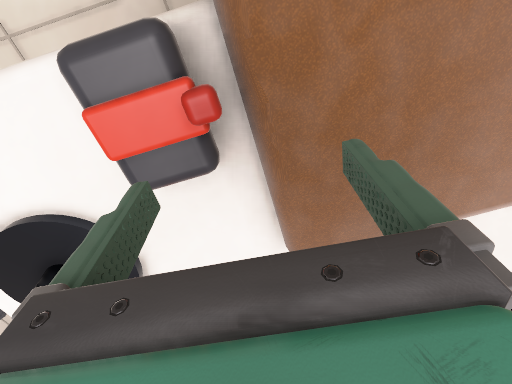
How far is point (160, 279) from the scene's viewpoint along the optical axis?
67 millimetres

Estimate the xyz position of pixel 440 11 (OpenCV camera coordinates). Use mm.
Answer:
(137, -134, 195)

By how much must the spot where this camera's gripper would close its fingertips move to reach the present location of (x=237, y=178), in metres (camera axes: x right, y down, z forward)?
(-0.015, -0.006, 0.152)

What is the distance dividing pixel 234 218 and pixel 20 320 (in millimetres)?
269

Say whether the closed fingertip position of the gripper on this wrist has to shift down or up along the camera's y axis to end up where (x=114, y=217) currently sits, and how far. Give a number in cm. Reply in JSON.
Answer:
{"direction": "down", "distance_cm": 2.1}

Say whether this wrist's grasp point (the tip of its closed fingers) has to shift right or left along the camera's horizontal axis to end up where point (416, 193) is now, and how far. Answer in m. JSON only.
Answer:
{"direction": "right", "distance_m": 0.063}

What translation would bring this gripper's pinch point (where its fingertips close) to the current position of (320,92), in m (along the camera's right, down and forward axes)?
(0.060, -0.074, 0.066)

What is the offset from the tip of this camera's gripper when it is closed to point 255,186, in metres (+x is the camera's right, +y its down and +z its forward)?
(0.005, 0.003, 0.159)

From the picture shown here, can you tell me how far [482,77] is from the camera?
0.223m

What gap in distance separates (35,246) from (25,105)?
0.546ft

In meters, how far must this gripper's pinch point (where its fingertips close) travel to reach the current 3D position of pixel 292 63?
0.111

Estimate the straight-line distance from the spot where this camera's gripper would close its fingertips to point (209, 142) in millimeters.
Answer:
93

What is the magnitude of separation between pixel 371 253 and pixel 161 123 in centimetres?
18.6

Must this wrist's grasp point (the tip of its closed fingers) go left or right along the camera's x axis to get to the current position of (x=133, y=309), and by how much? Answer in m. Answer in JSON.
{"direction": "left", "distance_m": 0.023}

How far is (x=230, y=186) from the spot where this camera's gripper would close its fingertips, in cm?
15.8

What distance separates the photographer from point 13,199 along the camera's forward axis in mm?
294

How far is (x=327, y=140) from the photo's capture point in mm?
241

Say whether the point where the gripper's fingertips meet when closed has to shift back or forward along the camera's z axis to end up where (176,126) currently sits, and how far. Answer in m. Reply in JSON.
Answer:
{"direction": "forward", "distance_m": 0.053}

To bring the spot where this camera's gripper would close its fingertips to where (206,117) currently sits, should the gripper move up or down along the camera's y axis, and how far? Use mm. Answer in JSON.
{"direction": "up", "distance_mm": 47}

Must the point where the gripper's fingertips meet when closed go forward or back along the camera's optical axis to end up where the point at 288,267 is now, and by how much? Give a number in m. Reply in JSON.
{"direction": "back", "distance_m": 0.090}
